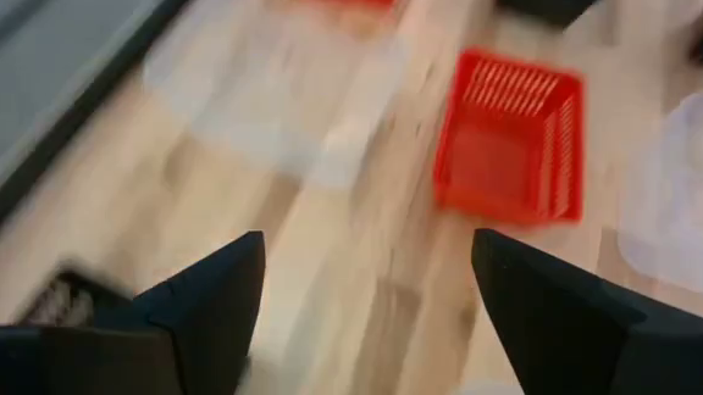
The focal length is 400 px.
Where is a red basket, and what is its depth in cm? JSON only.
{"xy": [508, 167], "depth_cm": 37.8}
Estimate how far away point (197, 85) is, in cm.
42.0
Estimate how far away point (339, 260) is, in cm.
33.8
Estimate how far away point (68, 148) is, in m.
0.382
